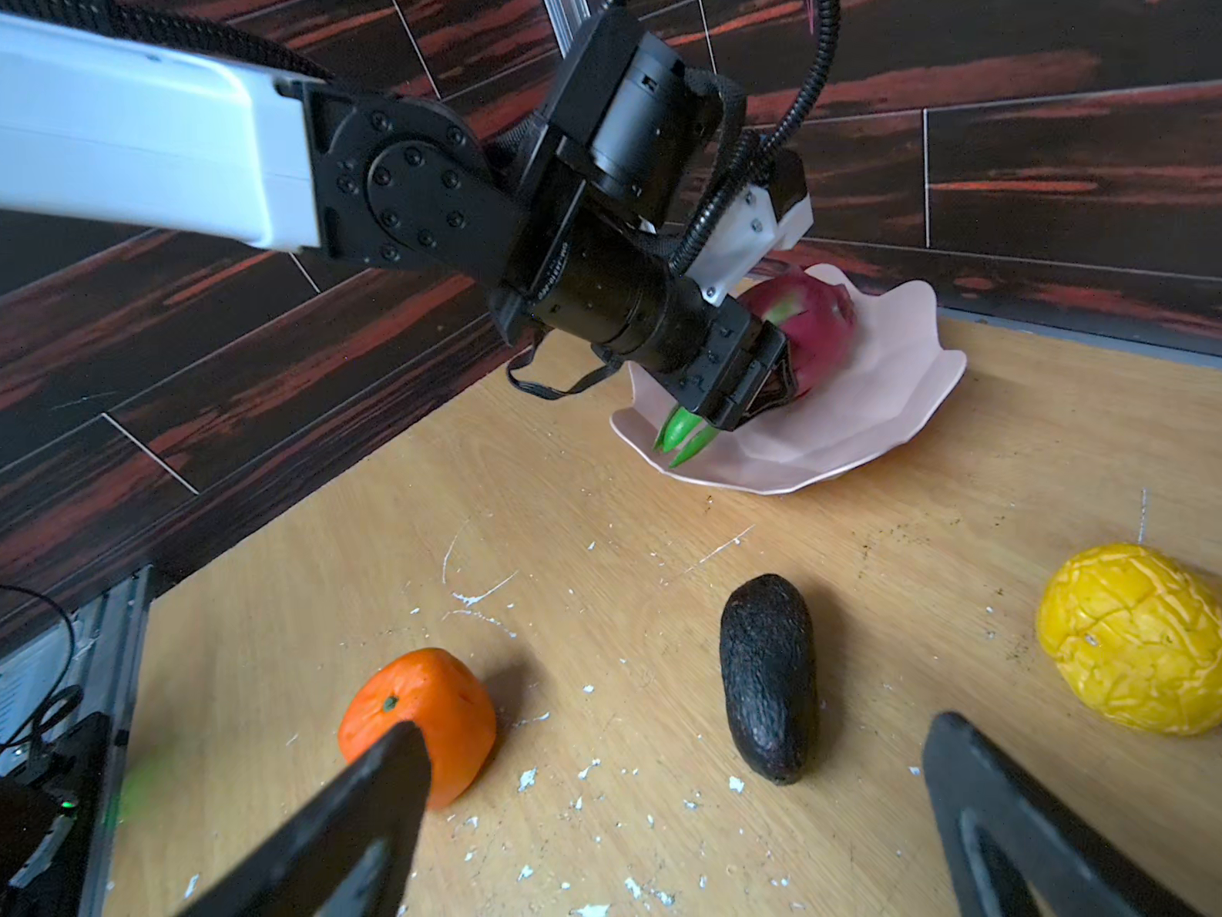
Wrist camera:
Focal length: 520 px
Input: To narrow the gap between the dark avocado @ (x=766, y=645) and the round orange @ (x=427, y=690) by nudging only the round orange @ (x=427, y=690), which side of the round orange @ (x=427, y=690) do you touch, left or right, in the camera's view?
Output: Left.
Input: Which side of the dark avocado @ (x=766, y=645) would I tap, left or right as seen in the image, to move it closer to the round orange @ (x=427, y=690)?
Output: Right.
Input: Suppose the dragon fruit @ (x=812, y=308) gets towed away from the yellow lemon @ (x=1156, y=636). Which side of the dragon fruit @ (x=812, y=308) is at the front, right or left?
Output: Left.
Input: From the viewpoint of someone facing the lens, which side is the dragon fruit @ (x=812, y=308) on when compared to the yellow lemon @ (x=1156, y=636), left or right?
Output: Right.
